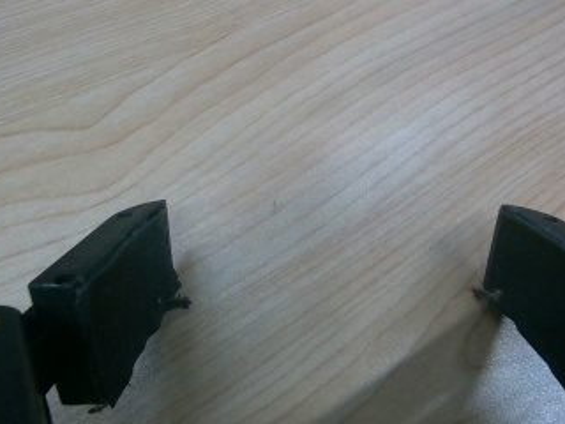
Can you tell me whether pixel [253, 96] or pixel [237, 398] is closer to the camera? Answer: pixel [237, 398]
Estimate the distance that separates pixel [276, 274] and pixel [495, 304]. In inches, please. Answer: approximately 2.2 in
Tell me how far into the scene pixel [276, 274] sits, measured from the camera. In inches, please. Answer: approximately 4.1 in
